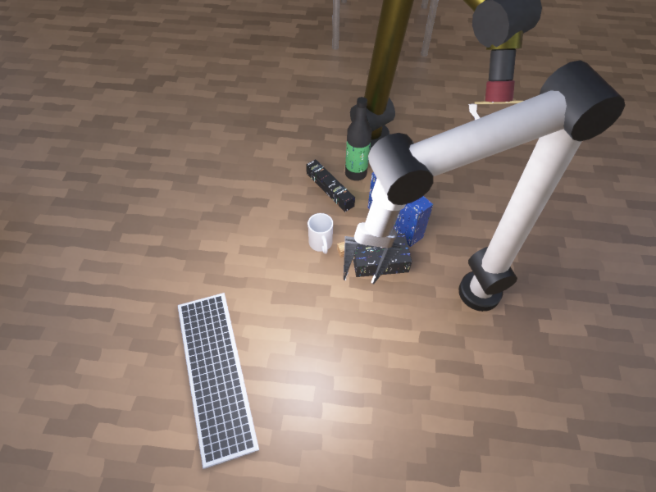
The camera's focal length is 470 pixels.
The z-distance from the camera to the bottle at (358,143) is 1.44 m.
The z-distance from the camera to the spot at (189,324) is 1.26 m.
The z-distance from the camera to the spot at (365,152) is 1.48 m.
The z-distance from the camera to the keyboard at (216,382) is 1.17 m.
